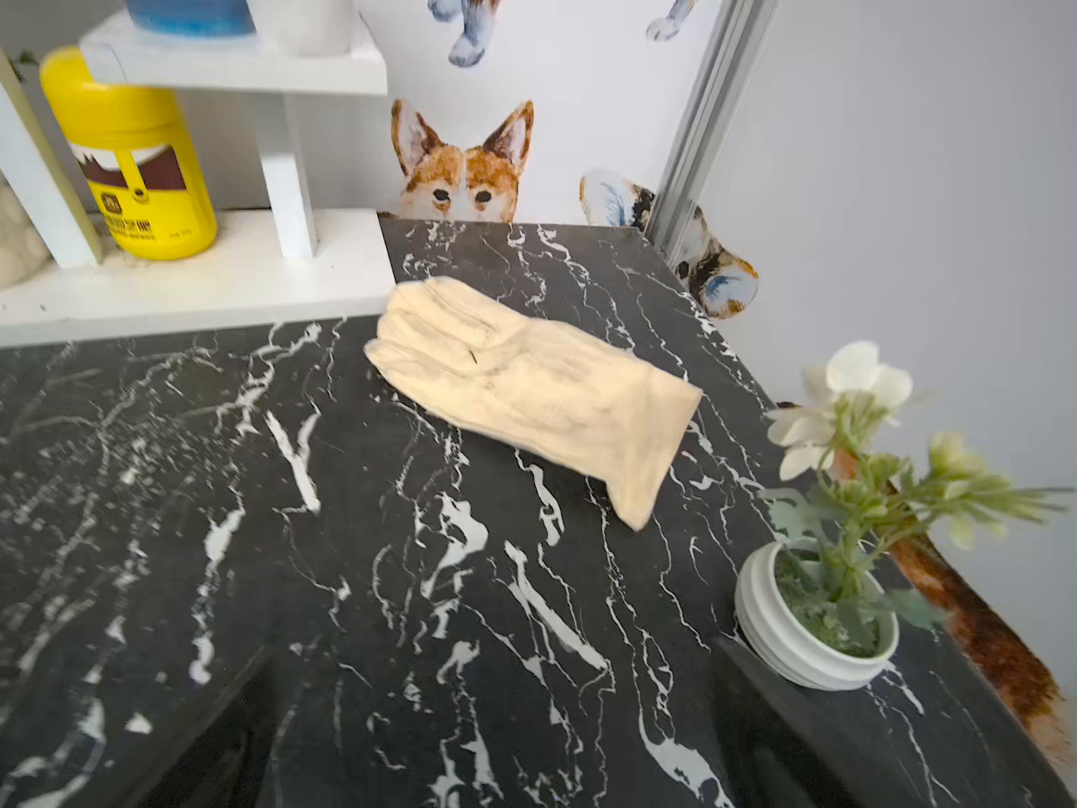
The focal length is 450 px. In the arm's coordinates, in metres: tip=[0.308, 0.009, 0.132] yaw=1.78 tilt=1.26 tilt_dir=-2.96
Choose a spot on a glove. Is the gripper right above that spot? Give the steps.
Glove: pixel (532, 392)
Spot straight below the gripper: (467, 780)
Offset right in the picture ≈ 0.034 m
Offset up in the picture ≈ 0.207 m
Picture right, in the arm's axes = (cos(yaw), sin(yaw)) = (cos(1.78), sin(1.78)) = (-0.208, 0.978)
Picture up, in the arm's axes = (-sin(yaw), cos(yaw)) = (-0.978, -0.208)
Move = offset right * picture right + offset up * picture up = 0.034 * (-0.208, 0.978) + 0.207 * (-0.978, -0.208) = (-0.210, -0.010) m
Goal = tip + move = (0.308, 0.009) + (-0.210, -0.010) = (0.098, -0.001) m
Distance to move = sqrt((-0.210)^2 + (-0.010)^2) = 0.210 m
Lined up (within 0.02 m)? 0.210 >= 0.02, so no
